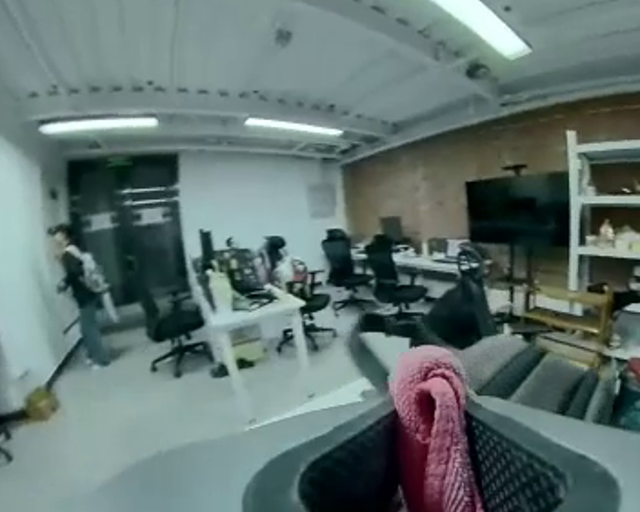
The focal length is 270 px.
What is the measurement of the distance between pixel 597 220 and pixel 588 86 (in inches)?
58.27

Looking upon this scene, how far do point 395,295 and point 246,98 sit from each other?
308.8 cm

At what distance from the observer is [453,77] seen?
226.1 cm

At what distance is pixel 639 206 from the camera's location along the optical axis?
1.314m

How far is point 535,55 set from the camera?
179.0 cm

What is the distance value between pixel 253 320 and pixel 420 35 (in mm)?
2633

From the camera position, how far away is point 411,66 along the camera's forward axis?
252.4 centimetres

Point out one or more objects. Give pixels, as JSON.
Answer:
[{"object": "cloth", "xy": [433, 445]}]

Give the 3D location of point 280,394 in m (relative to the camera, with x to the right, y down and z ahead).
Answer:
(-0.375, 1.134, 2.240)

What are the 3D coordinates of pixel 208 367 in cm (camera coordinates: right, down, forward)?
(-117.9, 109.4, 280.3)

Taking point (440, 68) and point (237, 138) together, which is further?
point (237, 138)

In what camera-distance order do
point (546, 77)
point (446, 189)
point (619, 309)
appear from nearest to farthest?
point (619, 309) → point (546, 77) → point (446, 189)

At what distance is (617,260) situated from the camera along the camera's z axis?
1.573 meters

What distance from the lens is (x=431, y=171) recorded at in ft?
12.315

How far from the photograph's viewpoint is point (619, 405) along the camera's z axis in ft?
2.770

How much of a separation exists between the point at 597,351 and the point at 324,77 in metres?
3.933

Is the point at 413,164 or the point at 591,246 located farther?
the point at 413,164

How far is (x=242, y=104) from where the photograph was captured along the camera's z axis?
135.75 inches
